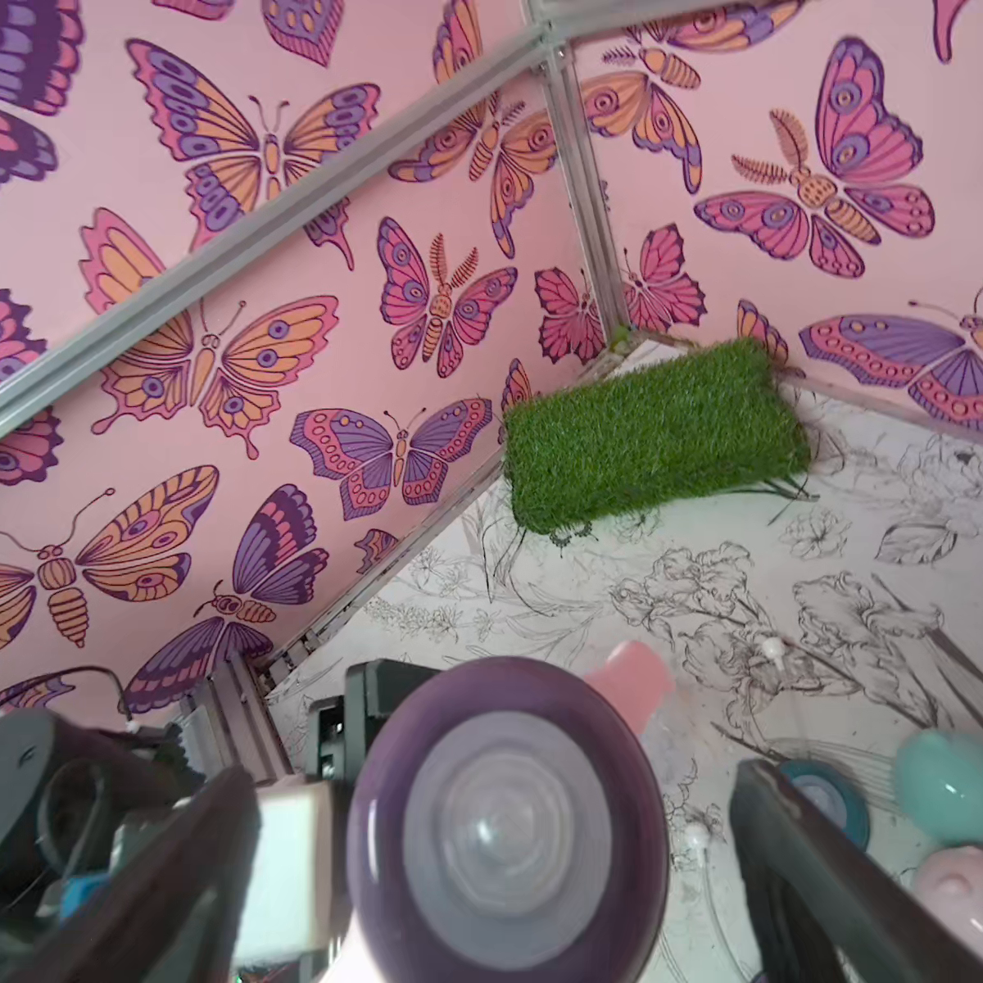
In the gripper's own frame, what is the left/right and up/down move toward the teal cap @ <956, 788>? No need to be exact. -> 0.30 meters to the right, 0.24 meters down
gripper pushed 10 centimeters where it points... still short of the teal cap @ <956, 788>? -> yes
